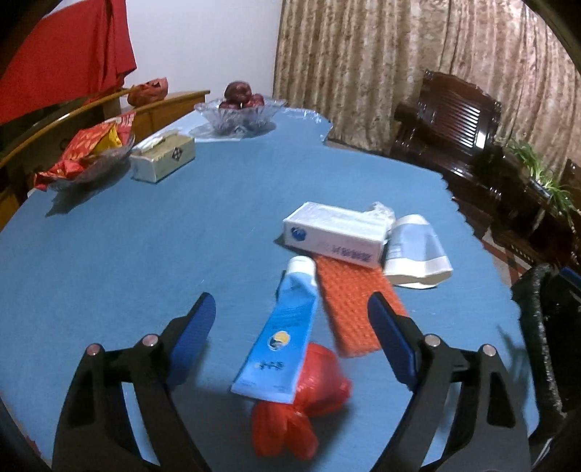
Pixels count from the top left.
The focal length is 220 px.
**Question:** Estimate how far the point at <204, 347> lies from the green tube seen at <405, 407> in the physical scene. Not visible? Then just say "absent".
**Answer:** absent

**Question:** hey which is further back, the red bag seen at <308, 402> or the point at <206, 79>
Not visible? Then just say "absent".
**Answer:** The point at <206, 79>

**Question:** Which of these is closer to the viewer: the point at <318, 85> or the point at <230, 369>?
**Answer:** The point at <230, 369>

